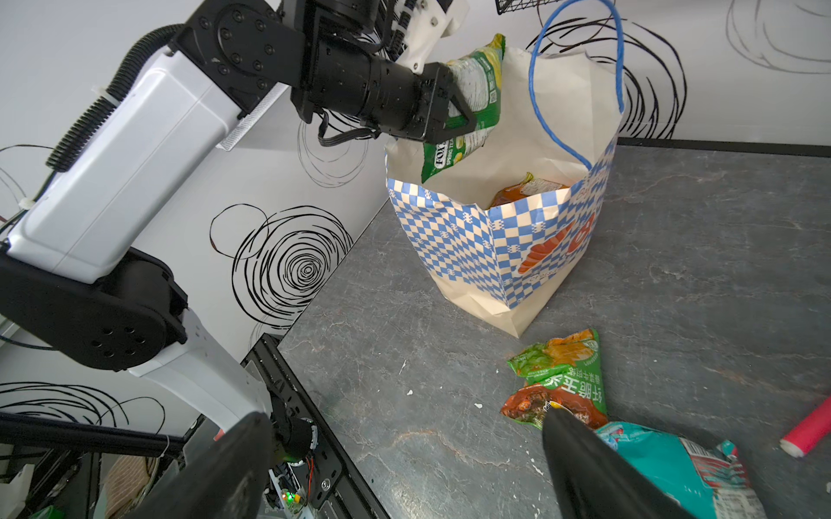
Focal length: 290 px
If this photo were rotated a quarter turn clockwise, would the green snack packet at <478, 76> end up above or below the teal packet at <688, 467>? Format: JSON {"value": "above"}
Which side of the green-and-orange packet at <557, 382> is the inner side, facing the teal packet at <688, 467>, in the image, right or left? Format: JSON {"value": "right"}
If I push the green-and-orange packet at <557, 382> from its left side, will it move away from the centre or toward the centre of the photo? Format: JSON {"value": "away from the centre"}
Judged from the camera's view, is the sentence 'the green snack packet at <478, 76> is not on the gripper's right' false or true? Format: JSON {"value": "false"}
